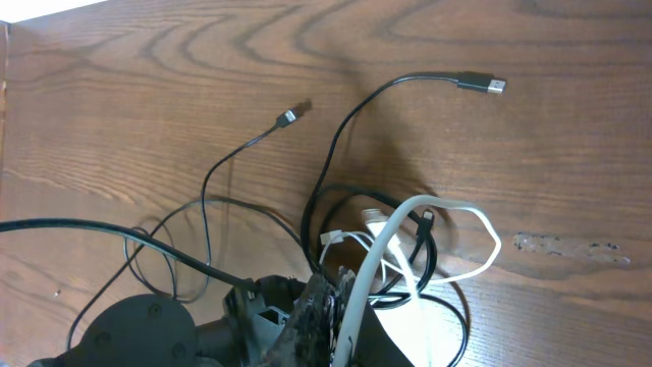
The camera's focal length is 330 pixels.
I want to know how far the point at (130, 192) is from the camera.
A) 56 centimetres
B) 25 centimetres
A
For this image, determine the depth of the point at (328, 98).
A) 38 centimetres
B) 78 centimetres
C) 19 centimetres
A
Say which is more distant from the camera: the point at (534, 246) or the point at (243, 159).
A) the point at (534, 246)
B) the point at (243, 159)
B
What distance is the point at (529, 309) from the camera at?
A) 14 centimetres
B) 29 centimetres
B
Of the two, the point at (238, 350) and the point at (428, 303), which one is farther back?
A) the point at (238, 350)
B) the point at (428, 303)
B
how far is it the point at (534, 246) to the point at (238, 350)
A) 66 centimetres
B) 103 centimetres
C) 27 centimetres
D) 42 centimetres
C
How far is the point at (529, 309) located from the point at (243, 159)?
A) 36 centimetres
B) 77 centimetres
A
